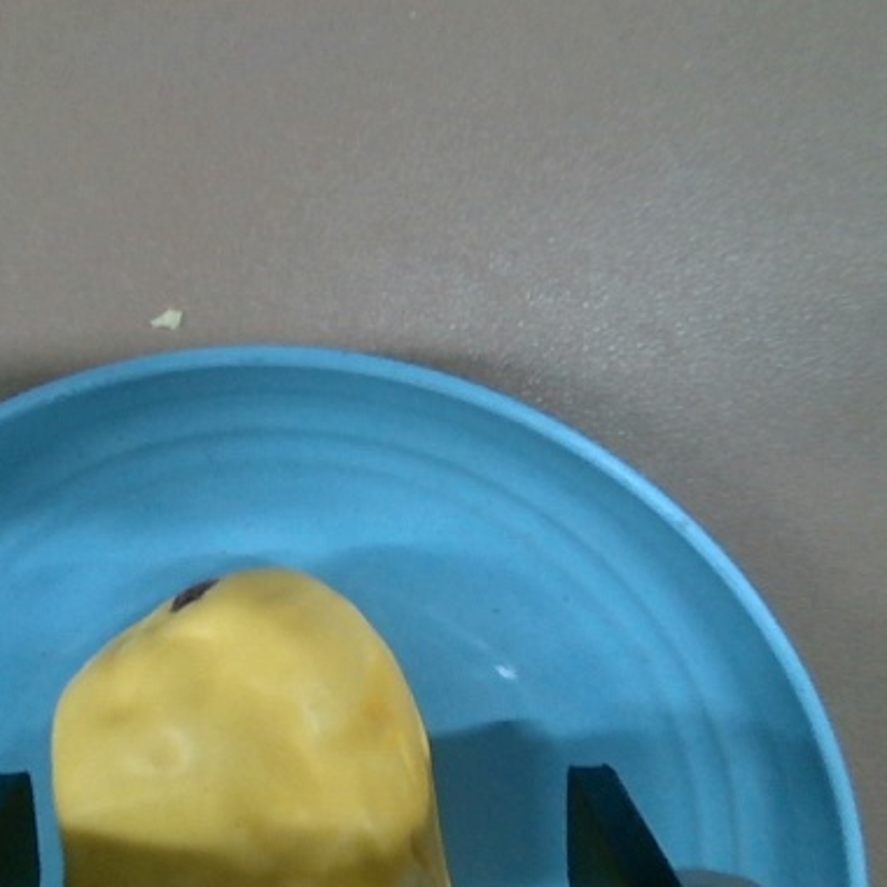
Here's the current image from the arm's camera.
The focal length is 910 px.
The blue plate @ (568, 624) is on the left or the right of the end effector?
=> Should be right.
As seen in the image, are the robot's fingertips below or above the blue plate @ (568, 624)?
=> In the image, the robot's fingertips are below the blue plate @ (568, 624).
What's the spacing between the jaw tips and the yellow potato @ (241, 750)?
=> That's about 1.6 in.
